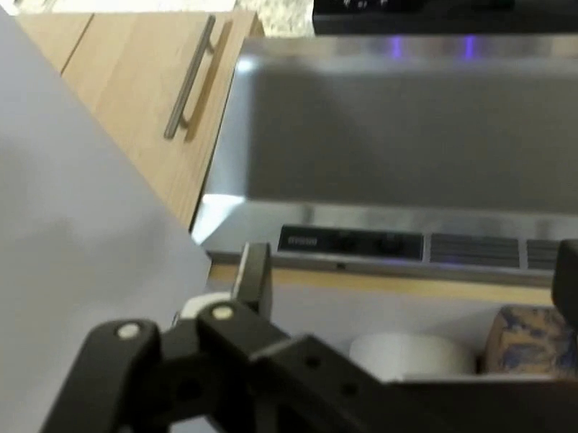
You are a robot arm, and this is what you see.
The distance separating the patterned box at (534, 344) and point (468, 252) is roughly 4 inches.
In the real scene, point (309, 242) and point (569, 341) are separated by 10 inches, point to point.
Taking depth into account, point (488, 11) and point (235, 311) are 40 inches apart.
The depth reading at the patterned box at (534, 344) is 19 inches.
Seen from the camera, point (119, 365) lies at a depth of 4 inches.
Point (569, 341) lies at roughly 19 inches from the camera.
